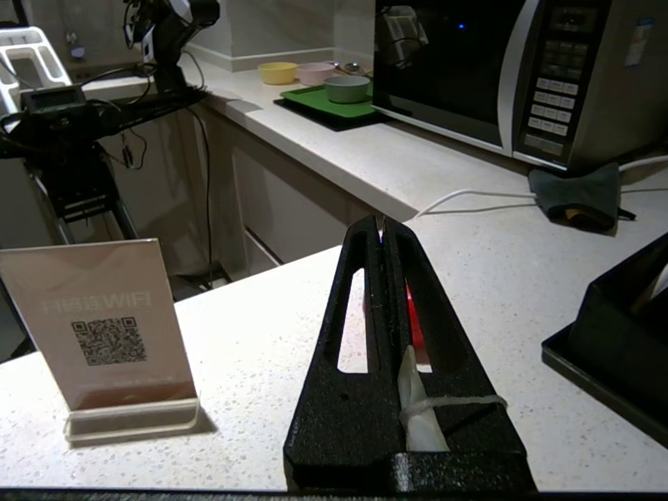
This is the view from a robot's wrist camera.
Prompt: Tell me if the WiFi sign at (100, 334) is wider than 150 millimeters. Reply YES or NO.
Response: NO

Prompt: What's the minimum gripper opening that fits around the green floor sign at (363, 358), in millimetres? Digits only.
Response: can't see any green floor sign

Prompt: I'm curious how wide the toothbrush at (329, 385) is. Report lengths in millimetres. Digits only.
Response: not in the image

